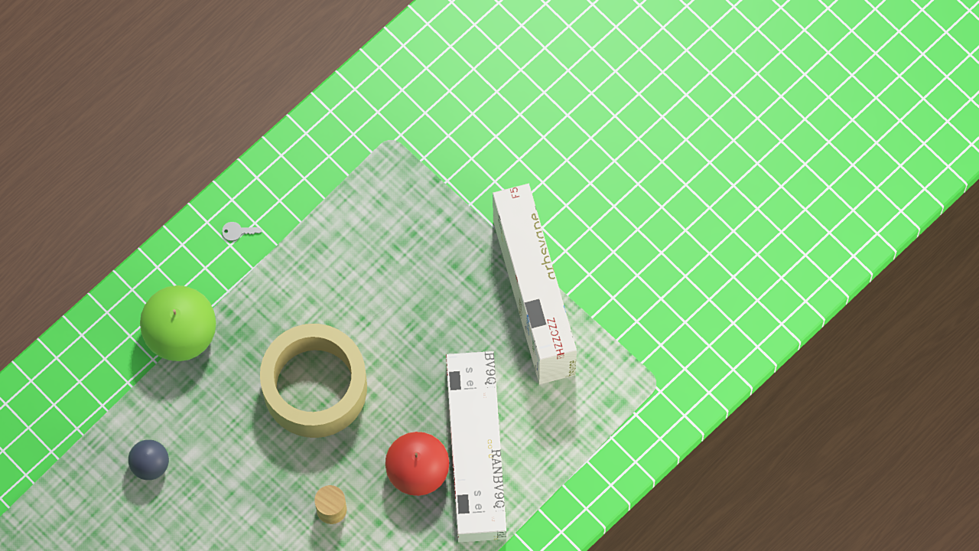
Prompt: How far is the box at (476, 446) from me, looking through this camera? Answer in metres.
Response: 3.78 m

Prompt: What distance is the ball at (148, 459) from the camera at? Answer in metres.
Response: 3.77 m

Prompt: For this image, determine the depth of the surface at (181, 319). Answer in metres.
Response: 3.79 m

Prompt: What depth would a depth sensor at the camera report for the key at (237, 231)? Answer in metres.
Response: 3.88 m

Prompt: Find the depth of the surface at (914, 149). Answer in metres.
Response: 3.90 m

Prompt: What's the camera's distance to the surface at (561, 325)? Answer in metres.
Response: 3.76 m

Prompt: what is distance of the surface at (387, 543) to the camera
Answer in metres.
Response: 3.79 m

